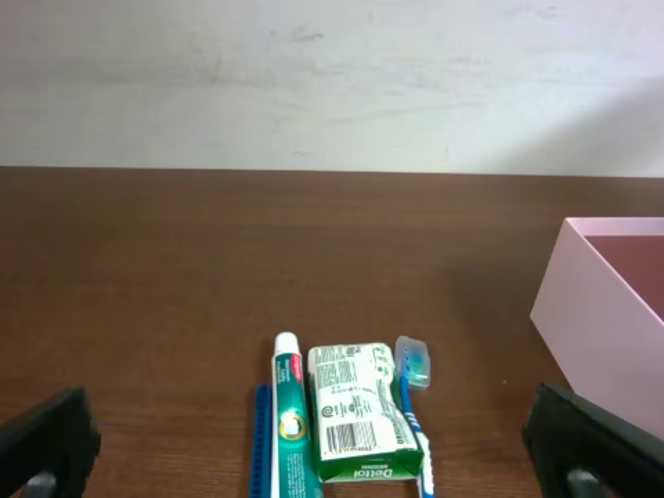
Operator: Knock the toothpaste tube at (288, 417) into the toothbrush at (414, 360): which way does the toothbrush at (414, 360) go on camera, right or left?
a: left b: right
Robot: b
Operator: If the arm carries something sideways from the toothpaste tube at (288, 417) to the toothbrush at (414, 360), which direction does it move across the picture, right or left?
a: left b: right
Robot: b
